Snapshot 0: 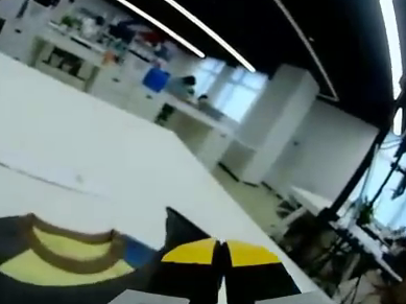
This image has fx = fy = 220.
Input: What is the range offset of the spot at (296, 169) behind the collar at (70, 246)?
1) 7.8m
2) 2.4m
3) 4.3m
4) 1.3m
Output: 3) 4.3m
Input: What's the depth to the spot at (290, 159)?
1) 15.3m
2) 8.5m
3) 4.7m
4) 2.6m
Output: 3) 4.7m
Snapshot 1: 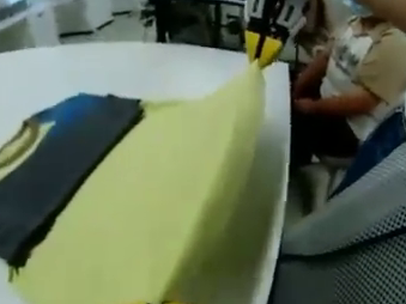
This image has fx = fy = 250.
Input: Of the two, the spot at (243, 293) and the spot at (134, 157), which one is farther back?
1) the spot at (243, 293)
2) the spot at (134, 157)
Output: 2) the spot at (134, 157)
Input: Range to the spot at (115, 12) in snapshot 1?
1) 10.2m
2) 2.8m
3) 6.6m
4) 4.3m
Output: 4) 4.3m
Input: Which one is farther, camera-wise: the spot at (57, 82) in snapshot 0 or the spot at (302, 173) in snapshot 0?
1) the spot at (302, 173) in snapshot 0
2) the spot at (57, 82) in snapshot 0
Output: 1) the spot at (302, 173) in snapshot 0
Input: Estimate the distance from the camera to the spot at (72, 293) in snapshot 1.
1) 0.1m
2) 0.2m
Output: 2) 0.2m
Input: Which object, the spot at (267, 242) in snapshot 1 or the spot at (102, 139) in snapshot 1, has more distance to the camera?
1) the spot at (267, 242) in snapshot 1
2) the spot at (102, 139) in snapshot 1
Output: 2) the spot at (102, 139) in snapshot 1
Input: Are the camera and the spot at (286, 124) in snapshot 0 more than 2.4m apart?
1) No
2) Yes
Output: 2) Yes
